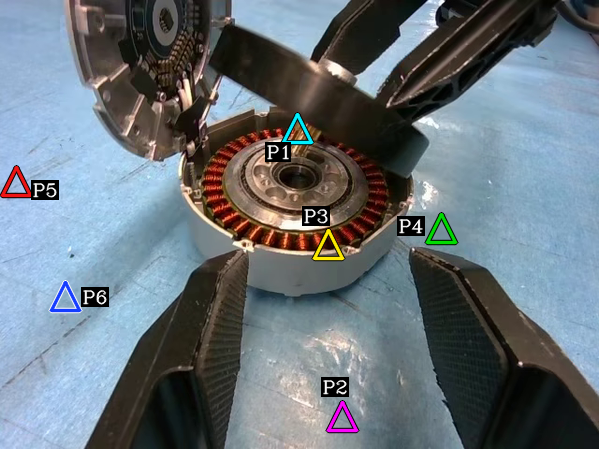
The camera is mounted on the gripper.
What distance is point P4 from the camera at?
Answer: 0.183 meters
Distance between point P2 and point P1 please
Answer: 0.104 meters
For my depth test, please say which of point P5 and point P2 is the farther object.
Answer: point P5
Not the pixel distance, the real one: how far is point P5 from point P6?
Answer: 0.086 meters
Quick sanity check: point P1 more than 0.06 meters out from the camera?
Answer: yes
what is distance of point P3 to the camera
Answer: 0.129 meters
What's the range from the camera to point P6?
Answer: 0.138 meters
